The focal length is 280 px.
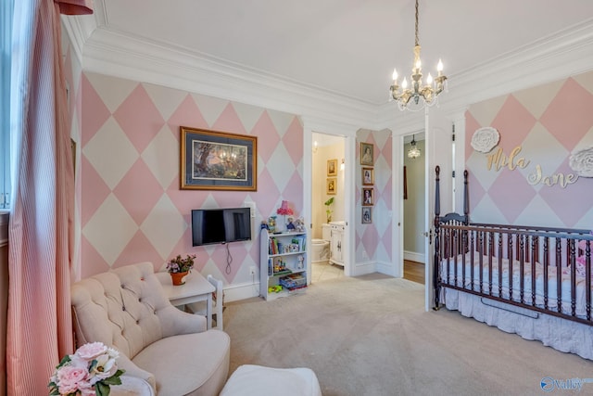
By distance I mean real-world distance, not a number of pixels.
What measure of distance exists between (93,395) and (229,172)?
105 inches

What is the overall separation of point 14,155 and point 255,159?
8.34ft

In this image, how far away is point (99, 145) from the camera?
2.71 metres

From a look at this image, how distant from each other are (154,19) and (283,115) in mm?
1812

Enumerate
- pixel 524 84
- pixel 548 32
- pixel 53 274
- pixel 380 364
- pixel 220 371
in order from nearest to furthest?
pixel 53 274 → pixel 220 371 → pixel 380 364 → pixel 548 32 → pixel 524 84

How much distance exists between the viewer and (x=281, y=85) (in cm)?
371

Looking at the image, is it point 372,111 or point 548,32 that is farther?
point 372,111

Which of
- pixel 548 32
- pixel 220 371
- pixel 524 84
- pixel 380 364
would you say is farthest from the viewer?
pixel 524 84

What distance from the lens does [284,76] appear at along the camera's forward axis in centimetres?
355

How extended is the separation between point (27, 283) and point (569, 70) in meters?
4.47

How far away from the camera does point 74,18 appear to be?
2.17 metres

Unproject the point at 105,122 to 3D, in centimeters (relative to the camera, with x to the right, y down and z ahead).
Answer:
(-186, -73, 273)

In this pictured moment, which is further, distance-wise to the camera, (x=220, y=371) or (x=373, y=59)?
(x=373, y=59)

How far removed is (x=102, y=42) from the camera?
8.69 feet

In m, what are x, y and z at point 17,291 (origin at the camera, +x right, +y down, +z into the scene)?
(-1.09, 0.36, 1.09)

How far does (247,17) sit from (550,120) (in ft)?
10.4

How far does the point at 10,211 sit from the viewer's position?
1110 millimetres

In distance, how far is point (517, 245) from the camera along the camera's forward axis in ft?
9.48

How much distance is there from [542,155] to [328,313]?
2834 mm

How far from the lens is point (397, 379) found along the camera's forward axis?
1933 millimetres

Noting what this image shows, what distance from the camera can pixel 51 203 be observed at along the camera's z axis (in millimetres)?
1215

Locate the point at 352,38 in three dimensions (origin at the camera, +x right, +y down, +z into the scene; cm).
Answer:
(54, -153, 269)
